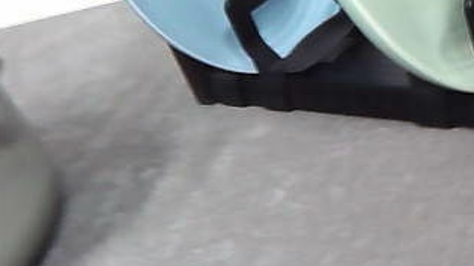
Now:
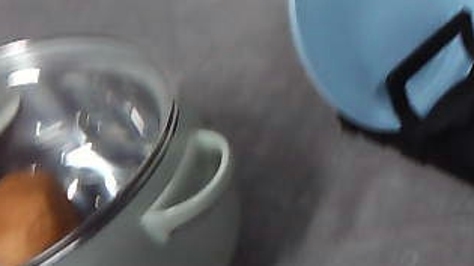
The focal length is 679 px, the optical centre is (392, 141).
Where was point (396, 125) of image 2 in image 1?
[251, 66]
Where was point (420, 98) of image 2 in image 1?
[277, 38]
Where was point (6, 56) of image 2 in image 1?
out of view
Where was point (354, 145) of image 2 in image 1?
[212, 112]
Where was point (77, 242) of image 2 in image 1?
out of view
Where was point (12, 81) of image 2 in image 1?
out of view
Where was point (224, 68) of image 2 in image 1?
[69, 85]
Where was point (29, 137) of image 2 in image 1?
out of view
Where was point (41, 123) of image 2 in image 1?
out of view
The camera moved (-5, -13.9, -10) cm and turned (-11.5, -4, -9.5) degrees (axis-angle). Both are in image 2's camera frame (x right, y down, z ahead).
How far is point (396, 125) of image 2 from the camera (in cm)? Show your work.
Same point in image 1: (251, 66)
Lens distortion: small
Without the rotation = (251, 66) rotated by (11.5, 4, 9.5) degrees = (321, -94)
Parallax in y = -94 − 125 = -219 px
Pixels from centre = -94 − 141 = -235 px
Depth = (focal length × move down − pixels from centre × move ahead) ÷ parallax = (679 × (-13.9) − (-235) × (-10)) ÷ (-219) = (-9438.1 − 2350) ÷ (-219) = -11788.1 ÷ (-219) = 53.8 cm
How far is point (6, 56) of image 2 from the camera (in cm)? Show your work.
Same point in image 1: out of view, so can't triangulate
Estimated depth ≈ 49.8 cm
